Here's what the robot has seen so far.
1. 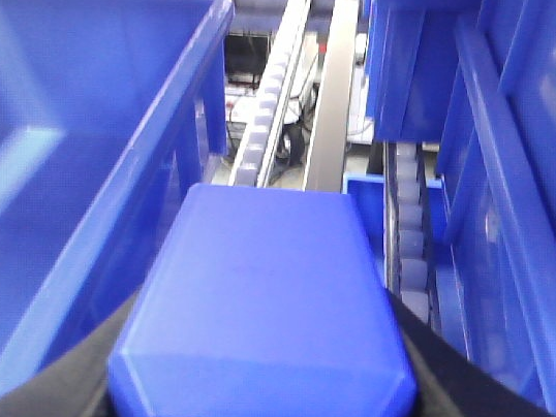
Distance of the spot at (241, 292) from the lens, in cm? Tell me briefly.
About 8.8 centimetres.
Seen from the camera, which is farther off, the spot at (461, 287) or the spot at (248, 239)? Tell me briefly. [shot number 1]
The more distant is the spot at (461, 287).
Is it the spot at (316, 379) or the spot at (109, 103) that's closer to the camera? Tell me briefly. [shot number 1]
The spot at (316, 379), it seems.
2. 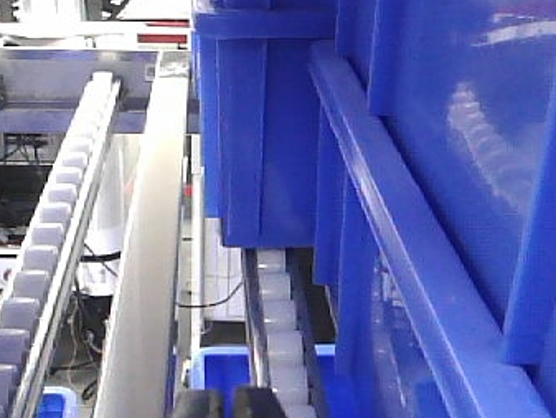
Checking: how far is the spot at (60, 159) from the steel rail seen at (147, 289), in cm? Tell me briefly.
Roughly 31.3 centimetres.
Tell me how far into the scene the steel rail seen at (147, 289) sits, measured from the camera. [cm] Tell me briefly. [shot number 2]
Depth: 51.7 centimetres.
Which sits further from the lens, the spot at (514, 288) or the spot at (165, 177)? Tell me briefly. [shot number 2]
It would be the spot at (165, 177).
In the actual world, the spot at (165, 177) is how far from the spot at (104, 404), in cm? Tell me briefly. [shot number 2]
Roughly 29.3 centimetres in a straight line.
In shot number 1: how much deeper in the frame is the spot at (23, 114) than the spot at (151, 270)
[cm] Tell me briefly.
Around 49.7 centimetres, I think.
